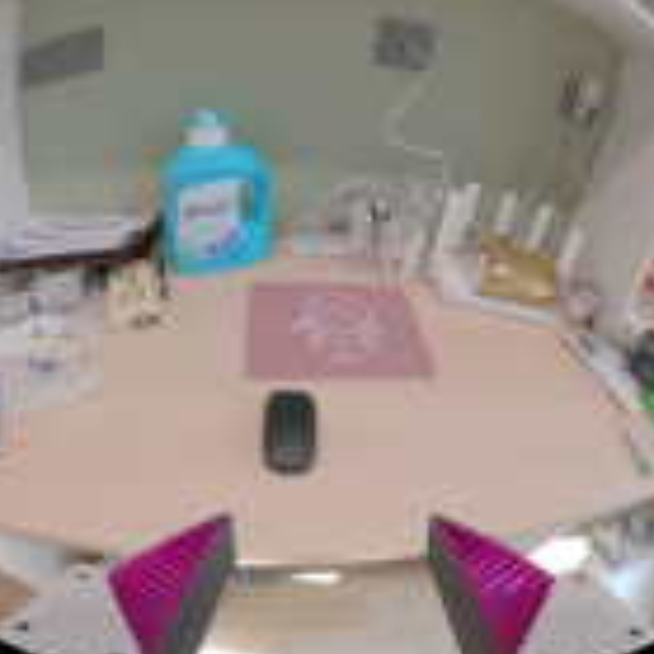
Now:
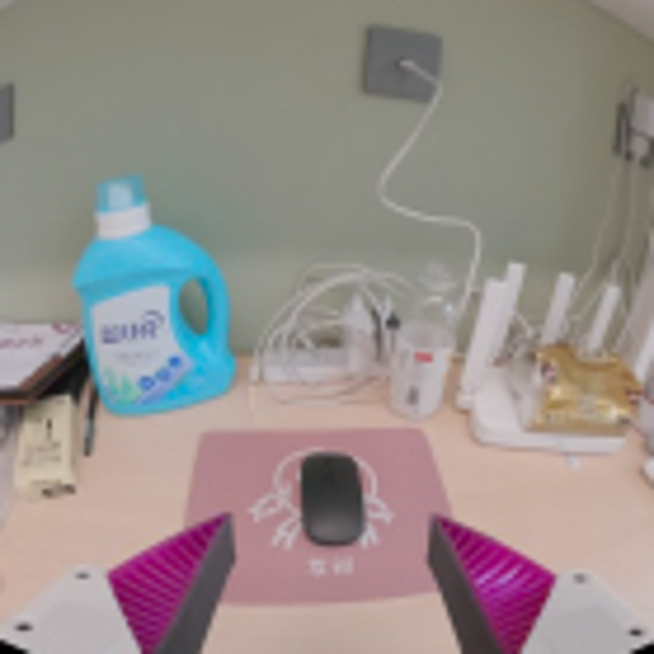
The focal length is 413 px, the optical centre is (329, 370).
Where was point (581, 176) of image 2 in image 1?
[530, 128]
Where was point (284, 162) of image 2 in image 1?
[317, 103]
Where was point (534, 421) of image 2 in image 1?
[481, 287]
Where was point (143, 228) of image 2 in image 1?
[221, 141]
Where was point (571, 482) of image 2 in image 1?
[507, 334]
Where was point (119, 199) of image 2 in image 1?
[207, 121]
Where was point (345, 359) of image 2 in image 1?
[350, 240]
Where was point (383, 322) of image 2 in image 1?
[378, 215]
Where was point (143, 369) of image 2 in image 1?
[211, 238]
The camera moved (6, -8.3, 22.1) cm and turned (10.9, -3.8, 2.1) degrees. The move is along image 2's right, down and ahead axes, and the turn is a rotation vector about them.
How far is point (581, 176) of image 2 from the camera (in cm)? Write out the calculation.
Match in image 1: (530, 128)
Lens distortion: too large to triangulate
Depth ≈ 45.2 cm
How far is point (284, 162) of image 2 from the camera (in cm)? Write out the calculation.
Match in image 1: (317, 103)
Lens distortion: too large to triangulate
Depth ≈ 44.0 cm
